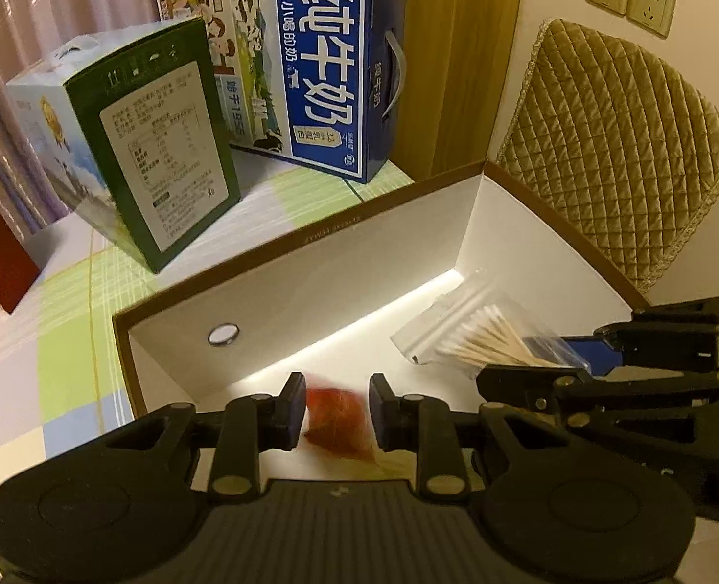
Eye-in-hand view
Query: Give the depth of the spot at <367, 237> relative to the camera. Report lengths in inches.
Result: 8.3 inches
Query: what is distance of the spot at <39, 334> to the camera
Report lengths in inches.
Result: 10.0 inches
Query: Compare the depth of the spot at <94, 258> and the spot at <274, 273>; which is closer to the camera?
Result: the spot at <274, 273>
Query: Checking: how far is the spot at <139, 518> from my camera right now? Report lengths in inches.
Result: 1.7 inches
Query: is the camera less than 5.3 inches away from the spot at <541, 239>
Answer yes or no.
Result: no
